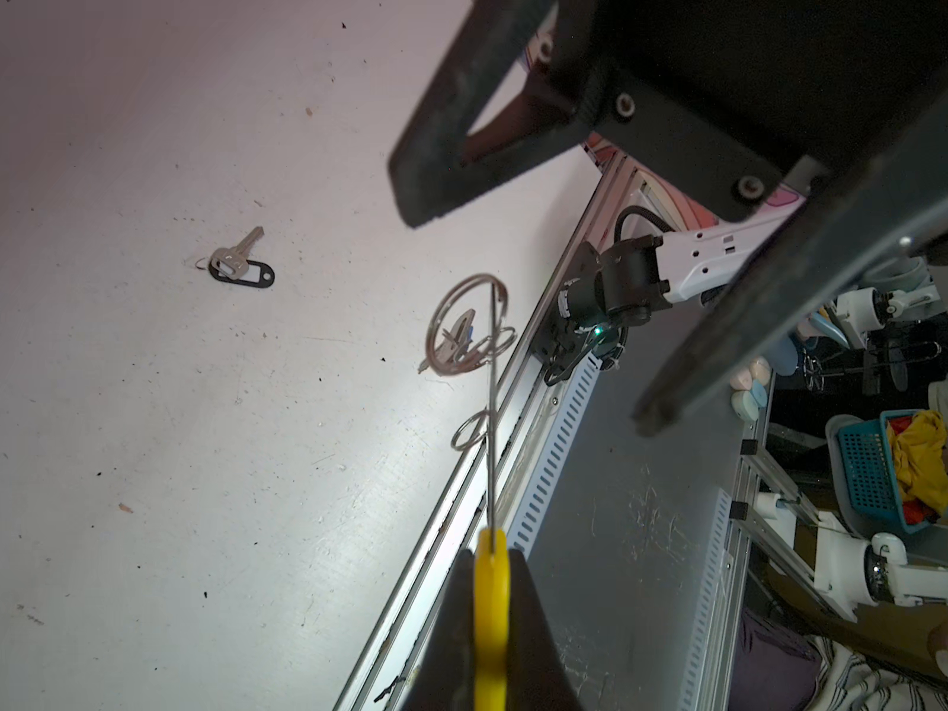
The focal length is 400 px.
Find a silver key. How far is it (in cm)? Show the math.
Location: (229, 260)
Edges: (221, 271), (262, 230)
Apparent size = sqrt((262 - 221)^2 + (271 - 230)^2) = 58 px
True size ≈ 4.9 cm
Depth = focal length * true size / apparent size = 400 * 4.9 / 58 = 33.8 cm
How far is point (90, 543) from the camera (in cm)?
27.0
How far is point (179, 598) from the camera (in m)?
0.291
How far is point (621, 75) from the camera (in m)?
0.102
